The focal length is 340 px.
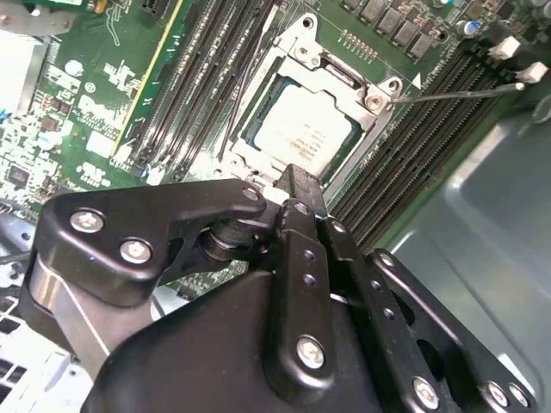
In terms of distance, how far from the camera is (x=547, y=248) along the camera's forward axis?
0.452 ft

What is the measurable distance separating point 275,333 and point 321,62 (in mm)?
150

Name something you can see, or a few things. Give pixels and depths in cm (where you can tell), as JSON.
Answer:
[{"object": "thin socket lever", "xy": [469, 94]}, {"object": "cpu", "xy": [301, 129], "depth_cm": 18.8}]

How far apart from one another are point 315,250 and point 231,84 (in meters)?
0.121

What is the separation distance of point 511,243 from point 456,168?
67 mm

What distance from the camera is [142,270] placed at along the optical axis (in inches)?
2.62

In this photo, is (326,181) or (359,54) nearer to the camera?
(359,54)

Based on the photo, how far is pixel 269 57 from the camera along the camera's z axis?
17.7 cm

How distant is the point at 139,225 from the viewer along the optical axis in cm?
7.7

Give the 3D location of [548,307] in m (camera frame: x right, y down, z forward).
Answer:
(0.102, 0.038, 0.125)

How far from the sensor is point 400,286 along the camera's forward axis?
10.9 centimetres

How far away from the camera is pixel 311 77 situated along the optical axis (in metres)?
0.176

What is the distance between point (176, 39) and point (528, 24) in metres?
0.177

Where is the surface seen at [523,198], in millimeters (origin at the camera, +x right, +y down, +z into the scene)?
(119, -3, 160)

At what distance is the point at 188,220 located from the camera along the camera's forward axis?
0.090 meters

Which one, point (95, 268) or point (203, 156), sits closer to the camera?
point (95, 268)

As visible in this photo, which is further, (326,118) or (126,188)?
(326,118)

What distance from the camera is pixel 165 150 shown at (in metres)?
0.195
